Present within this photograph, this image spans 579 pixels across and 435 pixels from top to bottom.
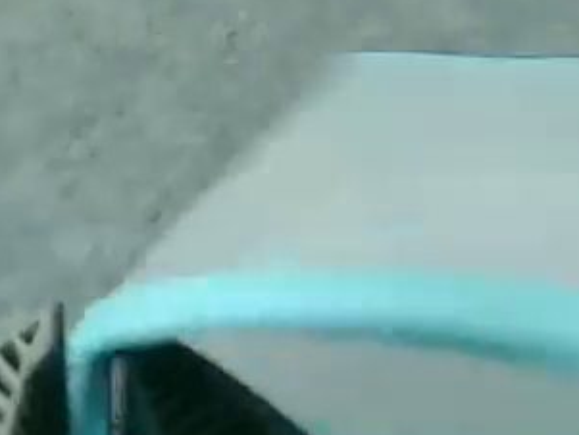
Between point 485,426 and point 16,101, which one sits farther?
point 16,101

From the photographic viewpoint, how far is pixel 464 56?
29.3 centimetres

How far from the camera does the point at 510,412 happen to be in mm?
230

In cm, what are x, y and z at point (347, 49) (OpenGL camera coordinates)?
(1.9, 5.7, -29.6)

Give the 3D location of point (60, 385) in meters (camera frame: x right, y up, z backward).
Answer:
(-0.031, -0.023, -0.116)

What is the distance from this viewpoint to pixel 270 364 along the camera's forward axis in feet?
0.76

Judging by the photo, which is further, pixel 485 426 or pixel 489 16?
pixel 489 16

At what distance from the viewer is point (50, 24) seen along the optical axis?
11.53 inches

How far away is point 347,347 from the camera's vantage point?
0.24 metres

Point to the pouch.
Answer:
[506, 204]

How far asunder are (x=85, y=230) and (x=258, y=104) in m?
0.07

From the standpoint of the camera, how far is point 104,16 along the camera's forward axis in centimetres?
29.7

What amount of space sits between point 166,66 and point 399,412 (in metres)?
0.14

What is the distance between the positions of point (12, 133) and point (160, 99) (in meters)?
0.05

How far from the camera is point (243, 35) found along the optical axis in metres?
0.30

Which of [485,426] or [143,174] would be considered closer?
[485,426]

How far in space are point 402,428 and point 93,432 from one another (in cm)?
11.9

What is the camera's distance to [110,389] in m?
0.12
